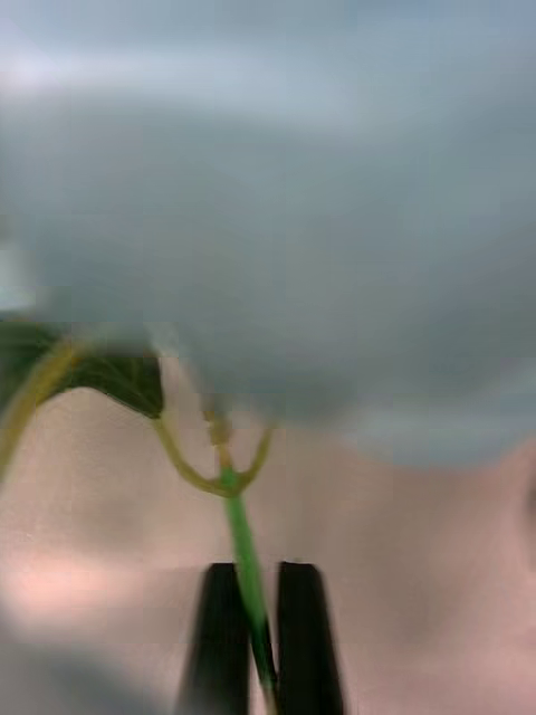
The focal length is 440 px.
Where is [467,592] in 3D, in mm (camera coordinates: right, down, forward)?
(53, 62, 114)

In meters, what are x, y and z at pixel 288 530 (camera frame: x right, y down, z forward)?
(0.006, 0.043, 0.109)

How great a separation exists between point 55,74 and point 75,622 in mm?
136

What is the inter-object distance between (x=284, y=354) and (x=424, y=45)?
0.312 ft

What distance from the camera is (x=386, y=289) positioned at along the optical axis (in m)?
0.119

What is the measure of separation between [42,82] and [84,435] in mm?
91

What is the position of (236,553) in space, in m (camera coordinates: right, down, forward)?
(-0.007, 0.048, 0.108)

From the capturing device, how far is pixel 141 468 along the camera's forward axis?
0.348 feet

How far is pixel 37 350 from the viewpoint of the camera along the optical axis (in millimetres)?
108

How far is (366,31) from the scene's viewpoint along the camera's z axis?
0.119 metres

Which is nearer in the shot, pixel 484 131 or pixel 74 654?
pixel 74 654

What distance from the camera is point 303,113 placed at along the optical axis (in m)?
0.119

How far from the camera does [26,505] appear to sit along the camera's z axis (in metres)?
0.102

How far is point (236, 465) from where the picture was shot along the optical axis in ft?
0.358

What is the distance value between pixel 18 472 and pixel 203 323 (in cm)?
5.7

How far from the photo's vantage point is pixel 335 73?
0.391 ft

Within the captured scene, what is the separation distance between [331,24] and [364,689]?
0.176m

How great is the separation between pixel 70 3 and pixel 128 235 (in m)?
0.061

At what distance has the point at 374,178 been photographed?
0.395 feet
